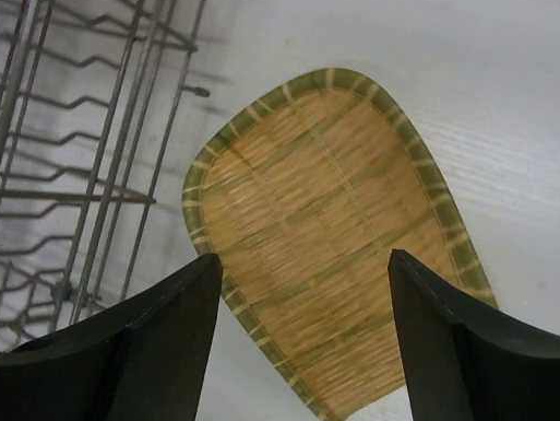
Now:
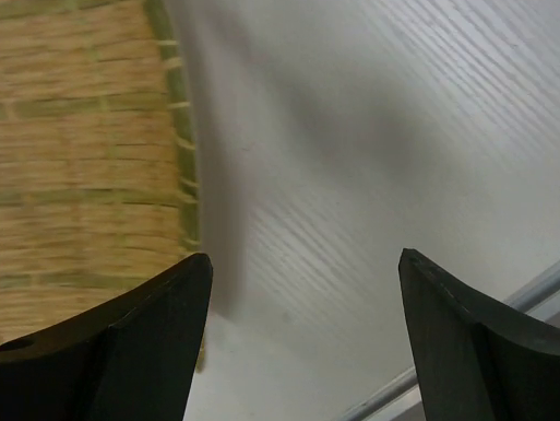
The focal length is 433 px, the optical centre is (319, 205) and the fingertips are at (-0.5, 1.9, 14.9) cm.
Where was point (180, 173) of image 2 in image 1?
[427, 188]
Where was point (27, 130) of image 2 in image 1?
[299, 232]
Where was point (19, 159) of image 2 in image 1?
[297, 255]
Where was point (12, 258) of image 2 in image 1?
[316, 330]
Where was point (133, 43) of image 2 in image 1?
[362, 133]
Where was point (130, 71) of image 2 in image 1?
[362, 154]
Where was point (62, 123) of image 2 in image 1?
[322, 215]
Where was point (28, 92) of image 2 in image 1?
[294, 206]
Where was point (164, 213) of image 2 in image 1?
[422, 230]
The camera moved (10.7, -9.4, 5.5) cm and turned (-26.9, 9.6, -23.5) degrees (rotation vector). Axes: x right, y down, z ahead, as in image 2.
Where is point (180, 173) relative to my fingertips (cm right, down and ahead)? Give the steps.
Same point in image 1: (427, 188)
Lens distortion: small
Corrected for the turn = (427, 188) rotated by (26.9, -9.6, 23.5) degrees = (403, 10)
Parallax in x = 403 - 180 = 223 px
Pixels from centre = 403 - 319 = 84 px
Depth = (focal length × move right - pixels from centre × move ahead) / parallax = (433 × 10.7 - 84 × 5.5) / 223 = (4633.1 - 462) / 223 = 4171.1 / 223 = 18.7 cm
Right of the camera = (x - centre x) × depth / focal length = (180 - 319) × 18.7 / 433 = -6.0 cm
Down from the camera = (y - centre y) × depth / focal length = (173 - 205) × 18.7 / 433 = -1.4 cm
Offset = (right, down, depth) - fingertips = (-6.0, -1.4, 18.7) - (-0.5, 1.9, 14.9) = (-5.5, -3.3, 3.8) cm
If I closed now, would that point be between the fingertips? no
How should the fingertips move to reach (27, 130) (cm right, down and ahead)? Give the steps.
Same point in image 1: (299, 232)
Lens distortion: small
Corrected for the turn = (299, 232) rotated by (26.9, -9.6, 23.5) degrees = (255, -6)
Parallax in x = 255 - 27 = 228 px
Pixels from centre = 255 - 319 = -64 px
Depth = (focal length × move right - pixels from centre × move ahead) / parallax = (433 × 10.7 - (-64) × 5.5) / 228 = (4633.1 - (-352)) / 228 = 4985.1 / 228 = 21.9 cm
Right of the camera ≈ -15.0 cm
Down from the camera ≈ -3.8 cm
Offset = (right, down, depth) - fingertips = (-15.0, -3.8, 21.9) - (-0.5, 1.9, 14.9) = (-14.5, -5.7, 7.0) cm
If I closed now, would that point be between the fingertips? no
